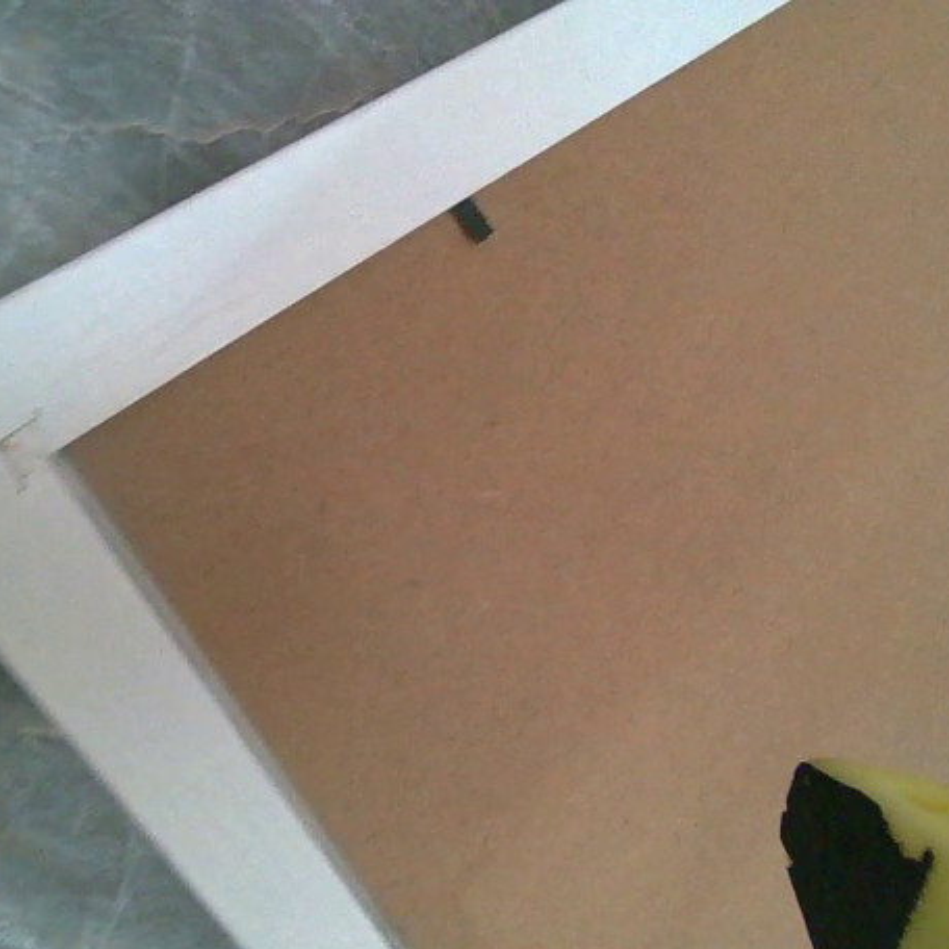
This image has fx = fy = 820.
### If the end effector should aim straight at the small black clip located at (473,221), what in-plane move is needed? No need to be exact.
right 2 centimetres, then up 5 centimetres

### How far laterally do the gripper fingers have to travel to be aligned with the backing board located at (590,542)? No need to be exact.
right 4 centimetres

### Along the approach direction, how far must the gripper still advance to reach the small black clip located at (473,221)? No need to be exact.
8 centimetres

